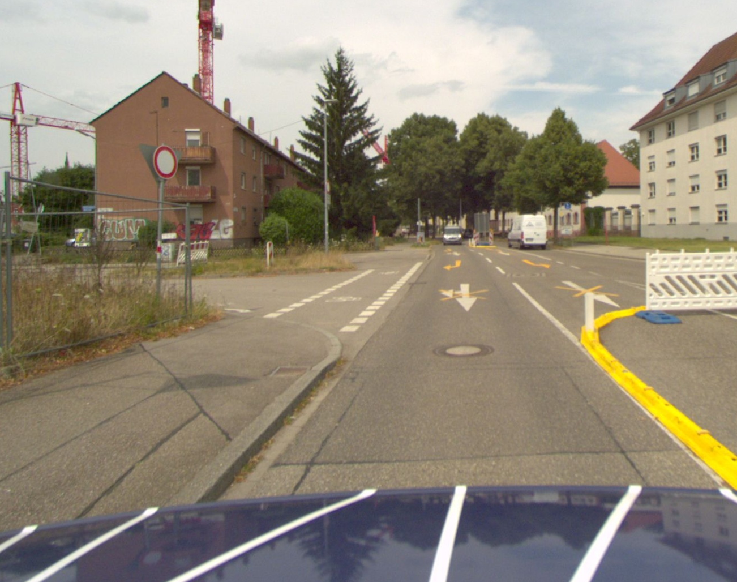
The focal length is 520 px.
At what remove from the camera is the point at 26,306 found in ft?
20.3

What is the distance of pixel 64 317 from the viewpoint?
21.7ft

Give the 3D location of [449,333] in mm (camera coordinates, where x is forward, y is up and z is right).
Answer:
(8252, -674, 1341)

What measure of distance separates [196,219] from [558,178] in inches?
1067

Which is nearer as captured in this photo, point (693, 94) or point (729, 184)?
point (729, 184)

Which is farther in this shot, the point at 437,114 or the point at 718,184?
the point at 437,114

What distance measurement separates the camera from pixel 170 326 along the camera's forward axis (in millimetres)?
8930

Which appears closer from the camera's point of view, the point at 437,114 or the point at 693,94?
the point at 693,94

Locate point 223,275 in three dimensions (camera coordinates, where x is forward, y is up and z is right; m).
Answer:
(20.55, 0.66, -5.13)

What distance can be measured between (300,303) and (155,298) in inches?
176

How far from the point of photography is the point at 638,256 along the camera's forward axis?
2509 centimetres

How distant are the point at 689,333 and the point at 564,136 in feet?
114

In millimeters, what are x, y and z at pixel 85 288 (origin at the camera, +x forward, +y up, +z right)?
(7140, 85, -3374)

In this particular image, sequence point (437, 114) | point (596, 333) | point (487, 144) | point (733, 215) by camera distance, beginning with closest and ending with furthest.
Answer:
point (596, 333) → point (733, 215) → point (487, 144) → point (437, 114)

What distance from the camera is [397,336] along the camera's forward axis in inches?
331

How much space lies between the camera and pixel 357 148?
161 feet

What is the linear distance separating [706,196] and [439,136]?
38.0 meters

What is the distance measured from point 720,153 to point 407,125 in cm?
4275

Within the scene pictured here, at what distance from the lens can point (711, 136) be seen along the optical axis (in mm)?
36276

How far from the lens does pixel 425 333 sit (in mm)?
8480

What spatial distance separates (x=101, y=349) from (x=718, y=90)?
4314 centimetres

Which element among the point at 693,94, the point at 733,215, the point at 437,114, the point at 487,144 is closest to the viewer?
the point at 733,215

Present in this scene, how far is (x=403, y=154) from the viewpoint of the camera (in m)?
69.8
